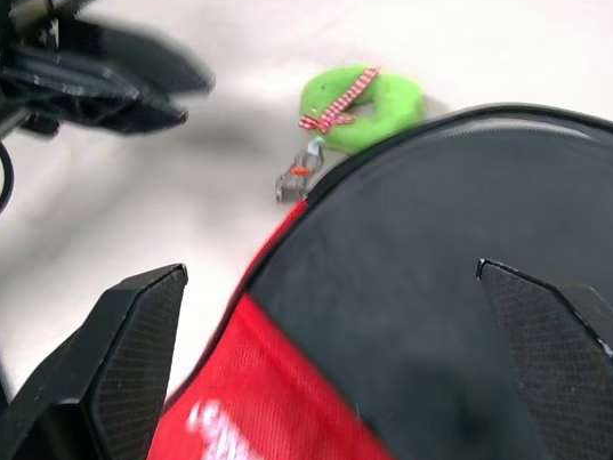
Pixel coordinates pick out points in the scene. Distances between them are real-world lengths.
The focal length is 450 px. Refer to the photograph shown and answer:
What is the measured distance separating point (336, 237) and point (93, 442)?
159mm

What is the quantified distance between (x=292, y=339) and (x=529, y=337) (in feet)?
0.359

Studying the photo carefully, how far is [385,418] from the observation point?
6.15 inches

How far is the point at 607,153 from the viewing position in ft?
0.656

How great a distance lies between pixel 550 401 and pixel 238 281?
0.161 meters

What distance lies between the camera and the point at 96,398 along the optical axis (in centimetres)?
5.9

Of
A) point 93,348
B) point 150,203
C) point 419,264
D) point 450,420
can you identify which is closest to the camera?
point 93,348

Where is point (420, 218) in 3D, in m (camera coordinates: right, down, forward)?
(0.051, -0.005, 0.206)

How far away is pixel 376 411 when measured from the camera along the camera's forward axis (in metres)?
0.158

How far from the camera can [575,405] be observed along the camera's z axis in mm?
73

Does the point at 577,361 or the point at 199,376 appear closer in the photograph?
the point at 577,361

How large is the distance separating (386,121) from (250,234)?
0.305ft

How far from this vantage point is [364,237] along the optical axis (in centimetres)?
20.7

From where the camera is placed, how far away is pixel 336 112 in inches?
9.87

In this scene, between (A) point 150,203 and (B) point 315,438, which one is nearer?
(B) point 315,438

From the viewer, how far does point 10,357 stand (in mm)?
230

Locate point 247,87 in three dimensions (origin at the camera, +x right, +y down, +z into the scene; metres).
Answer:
(-0.039, -0.094, 0.296)

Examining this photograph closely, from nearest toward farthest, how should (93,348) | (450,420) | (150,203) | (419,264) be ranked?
(93,348)
(450,420)
(419,264)
(150,203)

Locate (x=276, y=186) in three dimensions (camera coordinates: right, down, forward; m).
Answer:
(-0.016, -0.023, 0.242)

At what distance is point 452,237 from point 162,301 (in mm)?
143

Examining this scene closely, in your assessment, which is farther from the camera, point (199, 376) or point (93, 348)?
point (199, 376)

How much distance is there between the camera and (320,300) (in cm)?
19.3

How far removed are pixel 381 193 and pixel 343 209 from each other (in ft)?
0.065
